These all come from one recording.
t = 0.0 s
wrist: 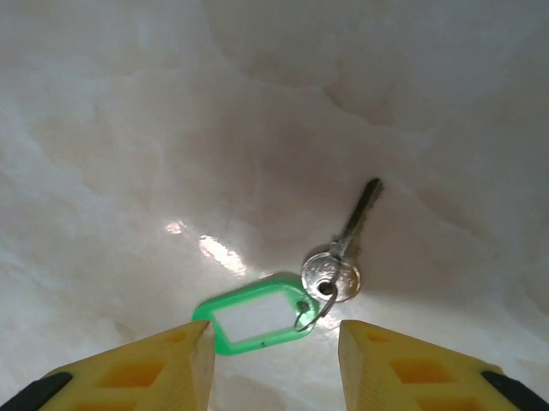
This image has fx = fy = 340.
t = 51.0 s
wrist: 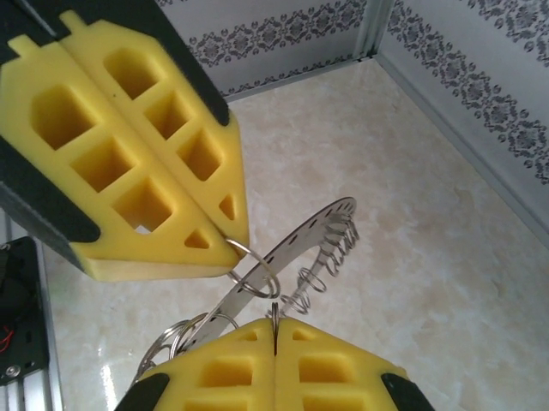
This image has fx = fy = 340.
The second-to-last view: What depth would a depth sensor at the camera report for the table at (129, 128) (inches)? ~4.2 in
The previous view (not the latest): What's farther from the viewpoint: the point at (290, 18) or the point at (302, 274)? the point at (302, 274)
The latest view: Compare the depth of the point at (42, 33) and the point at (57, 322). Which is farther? the point at (57, 322)
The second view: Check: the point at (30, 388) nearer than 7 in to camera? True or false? false
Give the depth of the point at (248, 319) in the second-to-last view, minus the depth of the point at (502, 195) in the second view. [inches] -17.5 in
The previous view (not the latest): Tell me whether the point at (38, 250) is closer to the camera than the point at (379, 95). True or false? false
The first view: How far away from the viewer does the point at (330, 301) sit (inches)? ~4.3 in
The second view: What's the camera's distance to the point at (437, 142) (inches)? ~24.3 in
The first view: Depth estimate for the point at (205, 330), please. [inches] ~3.3 in
